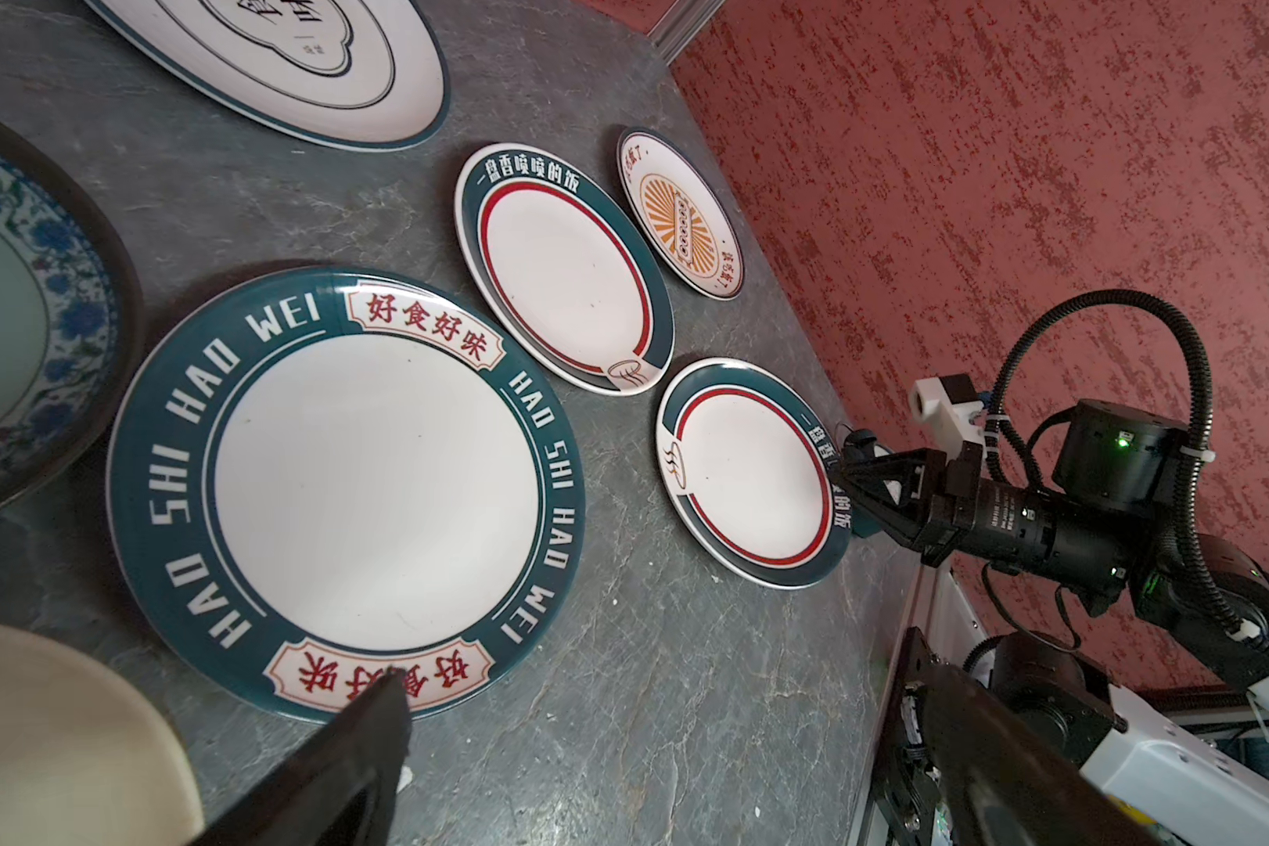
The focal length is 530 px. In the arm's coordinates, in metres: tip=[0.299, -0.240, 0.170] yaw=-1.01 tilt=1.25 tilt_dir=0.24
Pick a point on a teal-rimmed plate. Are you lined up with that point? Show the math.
Teal-rimmed plate: pixel (348, 496)
Spot straight below the gripper: (342, 768)
Offset right in the image ≈ -0.029 m
Offset up in the image ≈ 0.085 m
Image right, in the arm's axes = (cos(yaw), sin(yaw)) = (cos(-1.01), sin(-1.01)) = (0.532, -0.847)
Image up, in the arm's axes = (-sin(yaw), cos(yaw)) = (0.847, 0.532)
Move = offset right × image right + offset up × image up = -0.029 × (0.532, -0.847) + 0.085 × (0.847, 0.532) = (0.057, 0.070) m
Target = tip + move = (0.299, -0.240) + (0.057, 0.070) = (0.356, -0.170) m
Distance to move = √(0.057² + 0.070²) = 0.090 m
Lined up (within 0.02 m)? 0.090 ≥ 0.02, so no
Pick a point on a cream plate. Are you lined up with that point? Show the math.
Cream plate: pixel (275, 17)
Spot straight below the gripper: (342, 768)
Offset right in the image ≈ -0.144 m
Offset up in the image ≈ 0.302 m
Image right, in the arm's axes = (cos(yaw), sin(yaw)) = (cos(-1.01), sin(-1.01)) = (0.532, -0.847)
Image up, in the arm's axes = (-sin(yaw), cos(yaw)) = (0.847, 0.532)
Move = offset right × image right + offset up × image up = -0.144 × (0.532, -0.847) + 0.302 × (0.847, 0.532) = (0.179, 0.283) m
Target = tip + move = (0.299, -0.240) + (0.179, 0.283) = (0.478, 0.043) m
Distance to move = √(0.179² + 0.283²) = 0.335 m
Lined up (within 0.02 m)? 0.335 ≥ 0.02, so no
